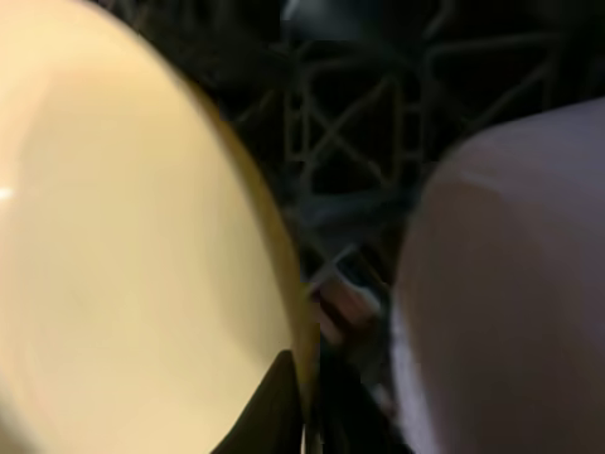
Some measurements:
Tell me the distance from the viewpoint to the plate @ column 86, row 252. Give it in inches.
Around 6.1 in.
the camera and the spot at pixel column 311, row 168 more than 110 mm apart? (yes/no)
Yes
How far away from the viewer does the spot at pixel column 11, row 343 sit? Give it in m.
Depth: 0.172 m.
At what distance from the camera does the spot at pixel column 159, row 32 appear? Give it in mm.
Looks like 213 mm.
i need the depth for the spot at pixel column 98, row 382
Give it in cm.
About 15.9 cm.
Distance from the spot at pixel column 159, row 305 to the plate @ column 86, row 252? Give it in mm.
Just about 38 mm.
